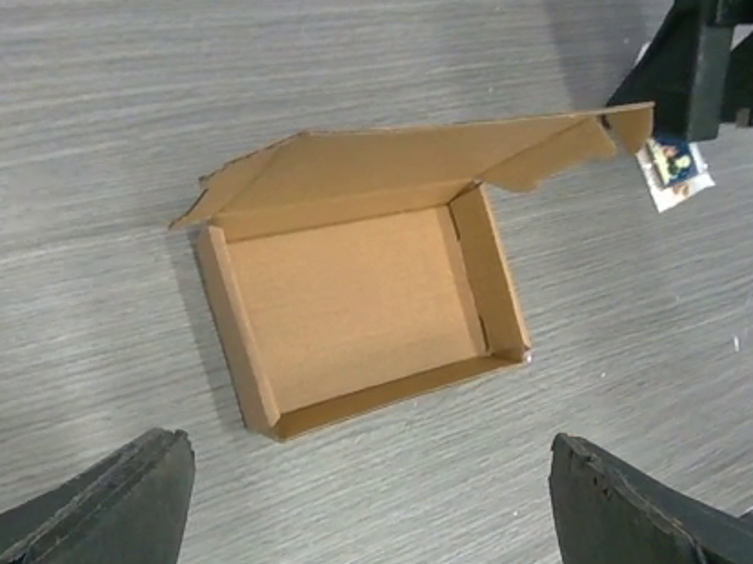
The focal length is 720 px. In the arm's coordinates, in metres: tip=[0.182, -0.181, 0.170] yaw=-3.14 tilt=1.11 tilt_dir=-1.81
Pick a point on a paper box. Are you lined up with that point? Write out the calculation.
Paper box: pixel (361, 293)
Going straight down, the gripper lands at: (204, 468)
Gap right in the picture: about 0.067 m
Gap up in the picture: about 0.079 m
Picture right, in the arm's axes = (cos(yaw), sin(yaw)) = (cos(-3.14), sin(-3.14)) = (-1.000, -0.002)
Picture up, in the arm's axes = (-sin(yaw), cos(yaw)) = (0.002, -1.000)
Move = gap right * picture right + gap up * picture up = 0.067 * (-1.000, -0.002) + 0.079 * (0.002, -1.000) = (-0.067, -0.079) m
Goal = tip + move = (0.182, -0.181) + (-0.067, -0.079) = (0.115, -0.260) m
Length of the move = sqrt((-0.067)^2 + (-0.079)^2) = 0.104 m
Lined up (within 0.02 m)? 0.104 >= 0.02, so no
